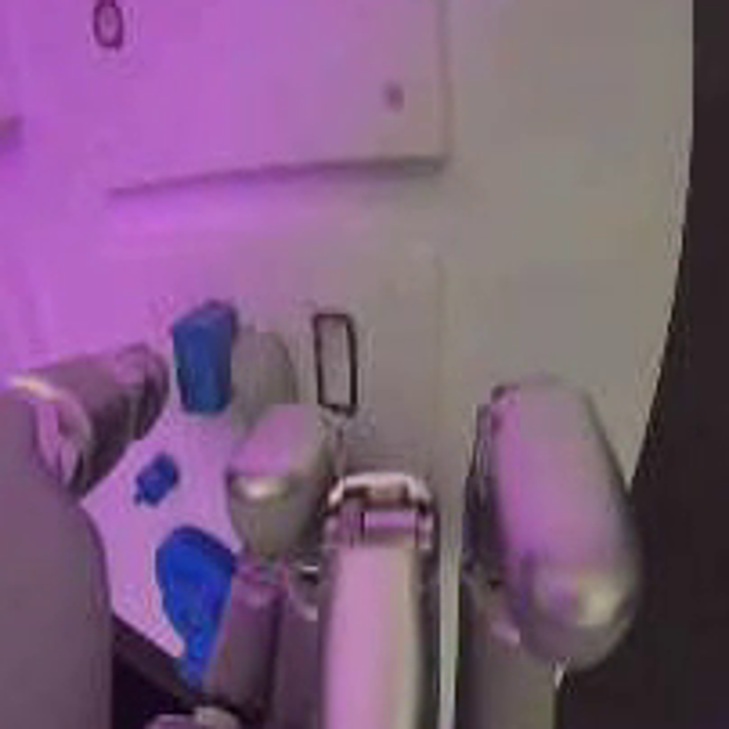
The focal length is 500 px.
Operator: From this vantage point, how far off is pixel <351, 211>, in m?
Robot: 0.118 m
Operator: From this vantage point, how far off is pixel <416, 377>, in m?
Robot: 0.127 m
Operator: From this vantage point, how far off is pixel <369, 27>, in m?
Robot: 0.097 m
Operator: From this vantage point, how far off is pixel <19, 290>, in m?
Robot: 0.186 m
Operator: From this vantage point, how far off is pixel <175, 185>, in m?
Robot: 0.135 m
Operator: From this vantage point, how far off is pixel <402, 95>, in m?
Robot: 0.101 m
